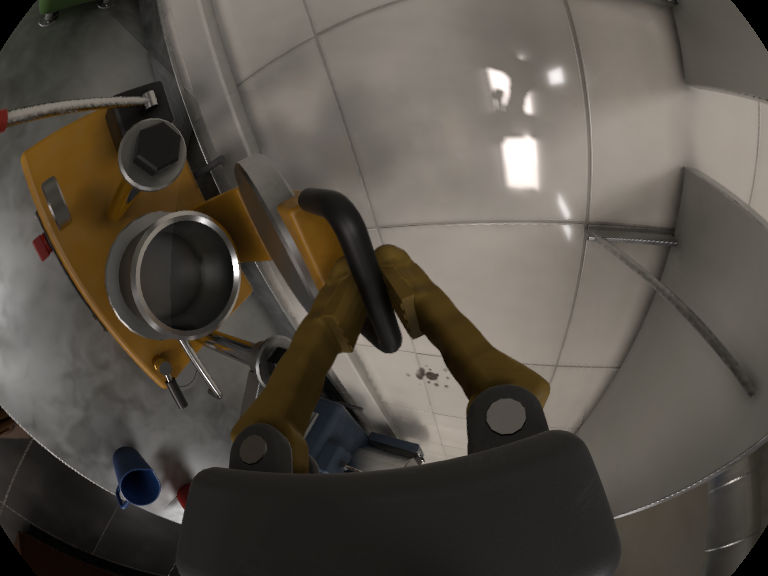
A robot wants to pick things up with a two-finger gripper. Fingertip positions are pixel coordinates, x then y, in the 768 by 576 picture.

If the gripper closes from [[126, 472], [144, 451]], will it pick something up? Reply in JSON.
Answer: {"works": false, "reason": "slips"}

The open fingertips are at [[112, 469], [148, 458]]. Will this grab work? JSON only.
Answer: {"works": true}

